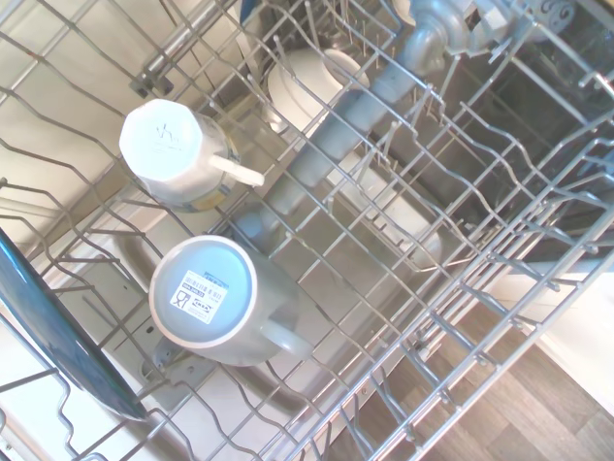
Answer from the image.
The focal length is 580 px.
1. For this image, determine the depth of the spot at (157, 227).
~31.0 inches
2. Is the spot at (55, 106) in front of the spot at (241, 282), as seen from the camera? (Y/N)
N
3. Depth to the spot at (478, 410), please.
~42.0 inches
4. Which is farther from the spot the photo was taken from, the spot at (421, 426) or the spot at (141, 167)?
the spot at (421, 426)
5. what is distance of the spot at (445, 439) to the camera
~41.9 inches
